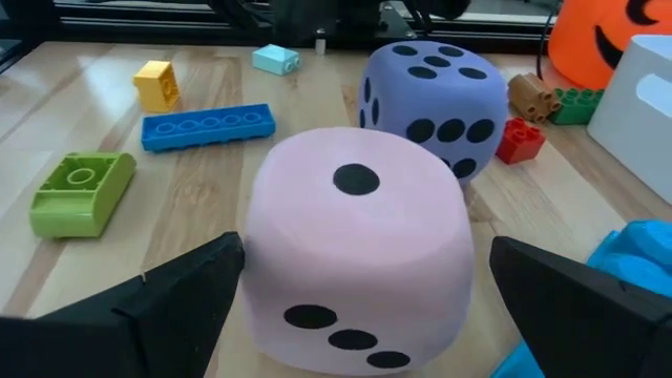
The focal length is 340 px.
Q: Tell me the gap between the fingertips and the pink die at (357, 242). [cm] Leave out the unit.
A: 0.8
